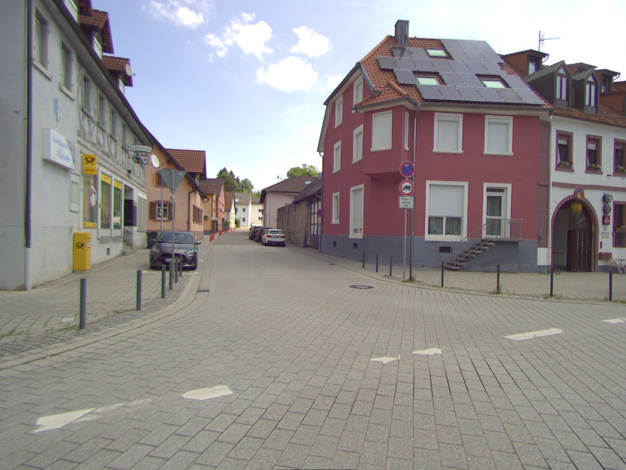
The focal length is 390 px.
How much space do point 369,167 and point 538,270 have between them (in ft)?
31.4

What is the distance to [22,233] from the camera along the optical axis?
9.52 m

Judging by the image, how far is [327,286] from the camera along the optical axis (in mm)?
11399

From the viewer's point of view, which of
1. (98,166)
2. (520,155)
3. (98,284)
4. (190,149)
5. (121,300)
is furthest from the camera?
(190,149)

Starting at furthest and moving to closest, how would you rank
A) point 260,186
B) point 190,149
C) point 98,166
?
point 260,186 → point 190,149 → point 98,166

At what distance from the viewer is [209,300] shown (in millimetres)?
8658

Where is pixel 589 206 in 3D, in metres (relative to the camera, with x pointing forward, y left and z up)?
(20.56, -15.02, 1.47)

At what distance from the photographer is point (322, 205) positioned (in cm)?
2793

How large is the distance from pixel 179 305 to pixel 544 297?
9194 millimetres

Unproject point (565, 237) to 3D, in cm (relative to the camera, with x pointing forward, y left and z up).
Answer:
(2123, -1412, -14)

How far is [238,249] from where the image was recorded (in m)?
25.6

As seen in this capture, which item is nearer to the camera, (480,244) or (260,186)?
(480,244)

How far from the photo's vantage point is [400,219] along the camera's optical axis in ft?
61.9

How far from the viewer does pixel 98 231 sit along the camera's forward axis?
1596cm

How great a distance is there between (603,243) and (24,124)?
25.9 meters

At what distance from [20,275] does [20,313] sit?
3.45 m

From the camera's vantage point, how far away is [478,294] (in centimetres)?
1033

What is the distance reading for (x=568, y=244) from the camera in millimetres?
20572

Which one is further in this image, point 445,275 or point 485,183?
point 485,183

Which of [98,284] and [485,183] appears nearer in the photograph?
[98,284]

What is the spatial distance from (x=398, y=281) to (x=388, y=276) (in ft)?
4.74

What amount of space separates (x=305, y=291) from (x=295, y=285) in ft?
4.70

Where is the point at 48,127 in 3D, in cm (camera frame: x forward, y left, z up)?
(1055, 711, 276)
